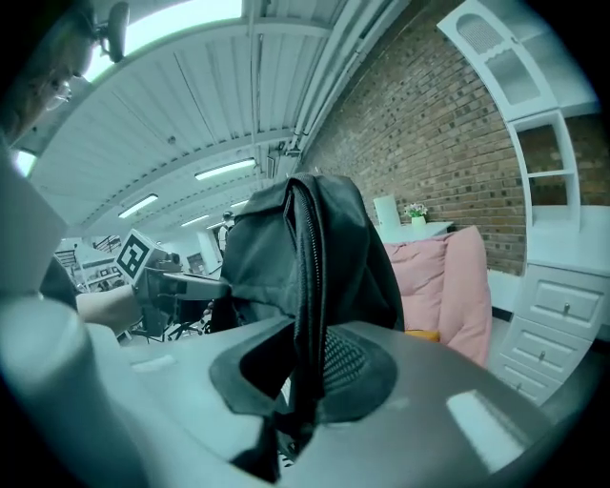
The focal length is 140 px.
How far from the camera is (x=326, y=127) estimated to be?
1.894 metres

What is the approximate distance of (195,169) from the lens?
2.379 metres

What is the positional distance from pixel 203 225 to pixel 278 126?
404.1 centimetres

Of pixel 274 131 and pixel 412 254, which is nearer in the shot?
pixel 412 254

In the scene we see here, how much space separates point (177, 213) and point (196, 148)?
2801mm

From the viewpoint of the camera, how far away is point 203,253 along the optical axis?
4428 mm

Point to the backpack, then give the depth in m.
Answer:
(314,249), 0.098 m

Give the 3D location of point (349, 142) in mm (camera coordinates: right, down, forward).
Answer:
(594, -1326, 1625)

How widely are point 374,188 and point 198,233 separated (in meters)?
5.308

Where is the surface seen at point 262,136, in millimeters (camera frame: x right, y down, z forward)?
(-761, -1931, 2209)

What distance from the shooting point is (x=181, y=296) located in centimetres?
16.4

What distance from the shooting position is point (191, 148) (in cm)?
178.2

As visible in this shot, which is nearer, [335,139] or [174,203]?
[335,139]

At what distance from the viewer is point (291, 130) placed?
2.322m

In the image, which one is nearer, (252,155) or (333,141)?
(333,141)

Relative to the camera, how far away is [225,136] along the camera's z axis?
1939 mm

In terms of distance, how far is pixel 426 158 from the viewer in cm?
85.9

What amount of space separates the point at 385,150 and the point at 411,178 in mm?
408
